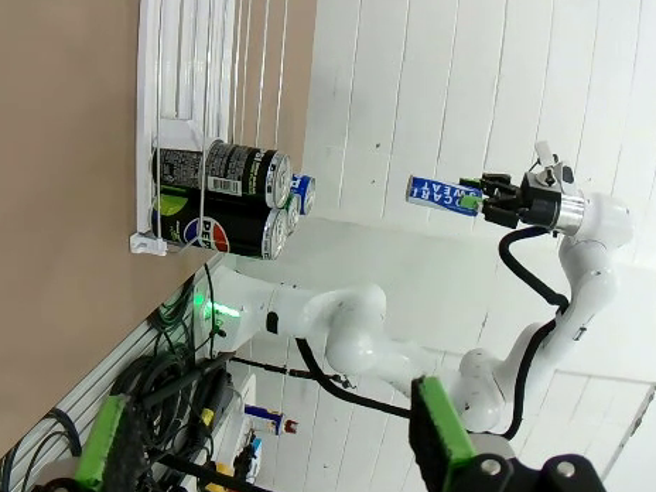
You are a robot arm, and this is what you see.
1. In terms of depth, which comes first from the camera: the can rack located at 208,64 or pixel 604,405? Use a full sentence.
For the can rack located at 208,64 versus pixel 604,405, closer to the camera is the can rack located at 208,64.
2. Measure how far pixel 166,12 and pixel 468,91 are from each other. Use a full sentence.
The actual distance between pixel 166,12 and pixel 468,91 is close to 1.69 m.
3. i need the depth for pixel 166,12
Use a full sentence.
The estimated depth of pixel 166,12 from the camera is 0.46 m.
